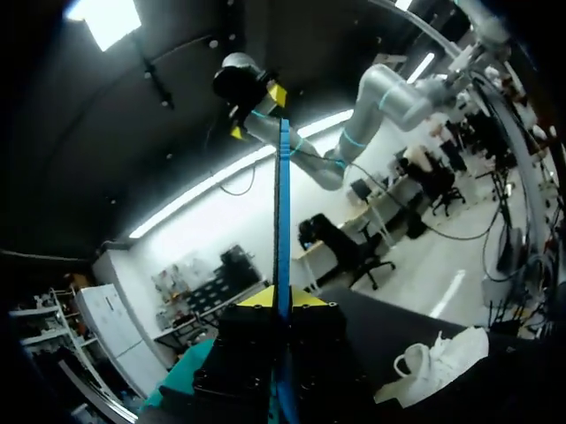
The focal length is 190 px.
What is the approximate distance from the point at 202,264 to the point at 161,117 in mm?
2336

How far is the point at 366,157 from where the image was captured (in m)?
3.617

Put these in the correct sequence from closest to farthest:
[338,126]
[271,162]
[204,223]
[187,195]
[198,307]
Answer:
[198,307] < [187,195] < [204,223] < [271,162] < [338,126]

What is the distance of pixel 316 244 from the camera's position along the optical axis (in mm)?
2772

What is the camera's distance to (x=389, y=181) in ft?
11.154

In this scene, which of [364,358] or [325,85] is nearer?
[364,358]

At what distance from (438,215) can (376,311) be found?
2.792m

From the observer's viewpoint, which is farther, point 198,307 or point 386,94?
point 198,307

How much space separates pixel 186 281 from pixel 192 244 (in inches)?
27.14

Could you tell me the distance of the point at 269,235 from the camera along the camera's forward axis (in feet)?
10.367

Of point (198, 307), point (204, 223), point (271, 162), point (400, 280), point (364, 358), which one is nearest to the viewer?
point (364, 358)

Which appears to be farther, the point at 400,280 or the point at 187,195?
the point at 187,195

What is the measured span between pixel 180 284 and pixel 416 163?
15.153 ft

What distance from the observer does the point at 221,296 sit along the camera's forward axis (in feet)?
8.311

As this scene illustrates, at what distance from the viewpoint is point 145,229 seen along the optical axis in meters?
2.661

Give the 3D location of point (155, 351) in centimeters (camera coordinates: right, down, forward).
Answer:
(-224.0, 234.3, 202.0)

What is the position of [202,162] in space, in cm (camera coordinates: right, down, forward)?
(-137.4, -91.8, 288.0)

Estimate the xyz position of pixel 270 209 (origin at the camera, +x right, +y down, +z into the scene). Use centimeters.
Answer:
(-23.6, -12.3, 324.5)

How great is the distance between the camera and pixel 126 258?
8.894ft

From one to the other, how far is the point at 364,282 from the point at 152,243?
3710 millimetres

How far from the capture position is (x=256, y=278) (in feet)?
8.651

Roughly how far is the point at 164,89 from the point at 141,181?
1.904 metres

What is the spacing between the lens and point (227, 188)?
326.1 centimetres
